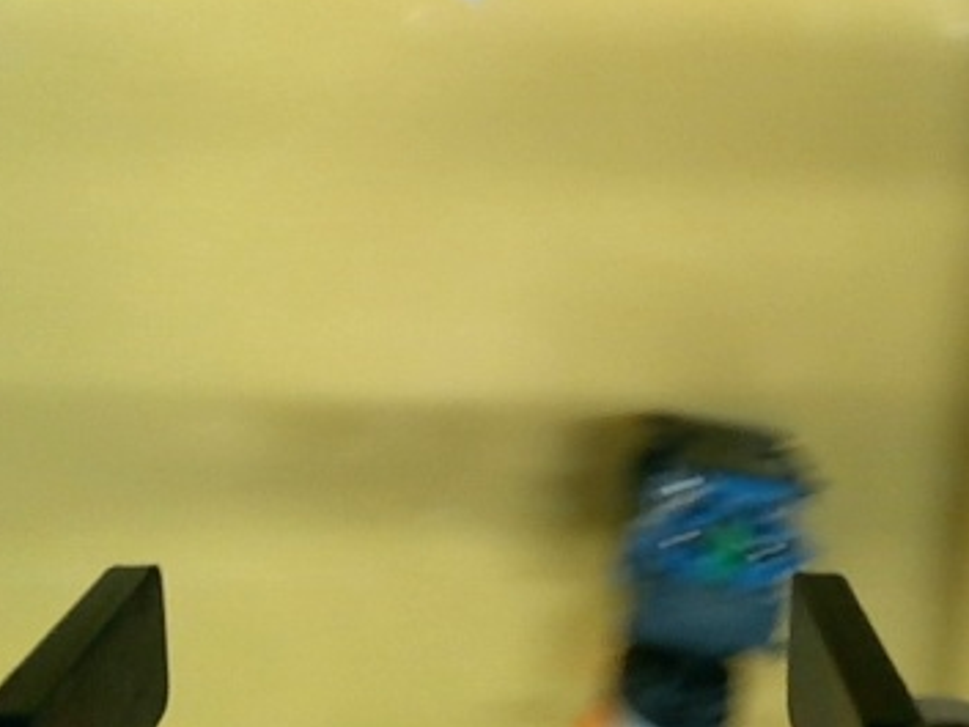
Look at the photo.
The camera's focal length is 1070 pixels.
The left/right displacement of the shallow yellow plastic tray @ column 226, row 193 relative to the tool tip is fifty-eight millimetres to the left.
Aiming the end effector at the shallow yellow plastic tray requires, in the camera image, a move up.
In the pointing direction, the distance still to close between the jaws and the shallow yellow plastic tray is sixty-five millimetres.
